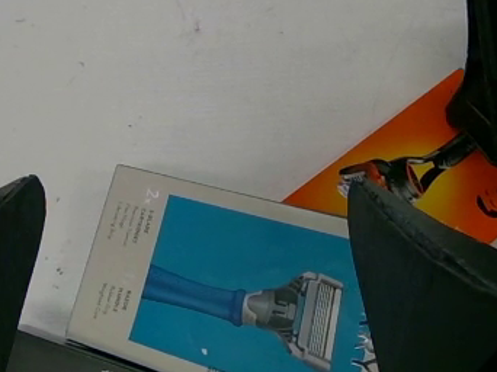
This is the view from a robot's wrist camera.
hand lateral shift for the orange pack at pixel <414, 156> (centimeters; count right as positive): +13
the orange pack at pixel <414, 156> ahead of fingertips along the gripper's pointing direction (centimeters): 14
